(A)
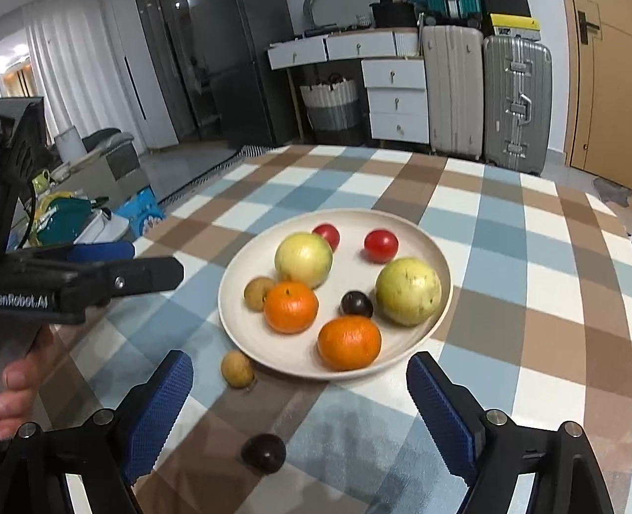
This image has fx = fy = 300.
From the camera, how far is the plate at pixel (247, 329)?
Its depth is about 0.238 m.
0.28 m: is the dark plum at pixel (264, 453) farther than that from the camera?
no
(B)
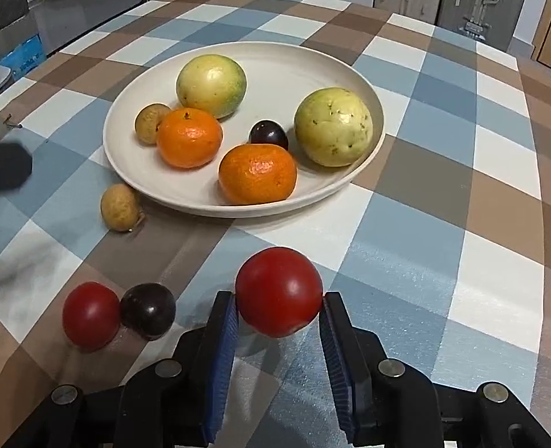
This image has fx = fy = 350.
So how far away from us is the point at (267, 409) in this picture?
0.140 m.
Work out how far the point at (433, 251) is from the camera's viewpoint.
Around 0.191 m.
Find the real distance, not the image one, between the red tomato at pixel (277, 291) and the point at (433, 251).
About 0.120 m apart.
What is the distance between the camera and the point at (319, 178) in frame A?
I'd say 0.474 m.
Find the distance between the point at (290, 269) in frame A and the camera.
I'd estimate 0.241 m.
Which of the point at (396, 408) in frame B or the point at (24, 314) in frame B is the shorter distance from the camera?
The point at (396, 408) in frame B, it seems.
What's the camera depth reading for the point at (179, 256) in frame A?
Somewhere near 0.356 m.
